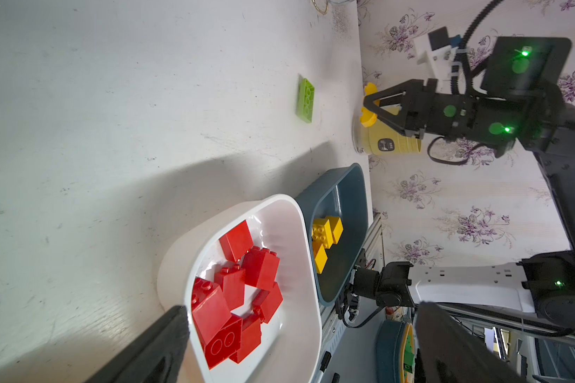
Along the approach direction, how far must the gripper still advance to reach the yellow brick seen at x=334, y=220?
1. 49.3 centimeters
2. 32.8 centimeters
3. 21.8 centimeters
2.
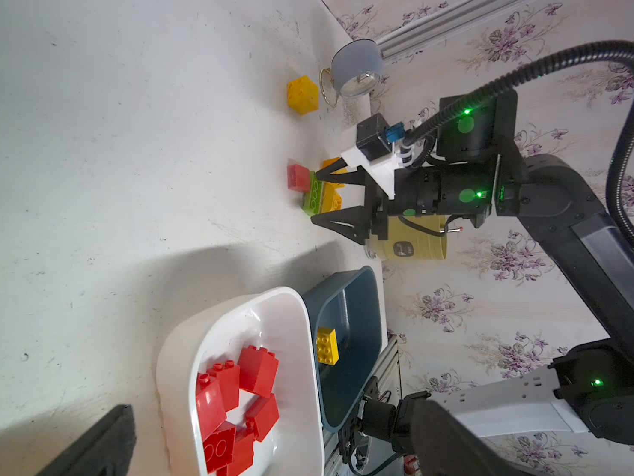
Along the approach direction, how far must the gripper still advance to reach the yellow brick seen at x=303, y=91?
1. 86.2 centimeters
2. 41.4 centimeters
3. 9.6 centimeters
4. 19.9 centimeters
2.
